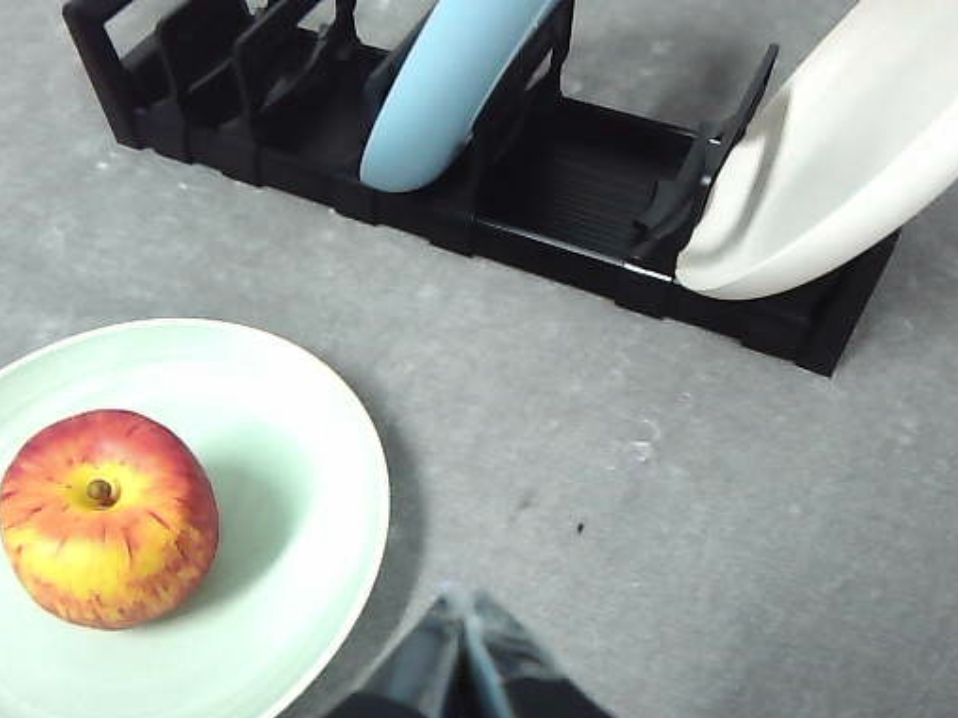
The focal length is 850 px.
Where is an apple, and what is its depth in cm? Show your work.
Location: (106, 515)
Opposite edges: (68, 419), (149, 620)
Size in the image = sqrt((149 - 68)^2 + (620 - 419)^2) = 217 px
Physical size ≈ 7.3 cm
Distance = focal length * physical size / size in the image = 850 * 7.3 / 217 = 28.6 cm
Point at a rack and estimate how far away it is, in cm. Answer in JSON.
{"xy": [581, 198], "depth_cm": 43.8}
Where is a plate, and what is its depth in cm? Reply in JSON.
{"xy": [289, 490], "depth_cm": 35.1}
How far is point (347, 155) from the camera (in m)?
0.458
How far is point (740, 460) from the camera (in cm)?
35.3
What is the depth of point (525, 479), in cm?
35.3
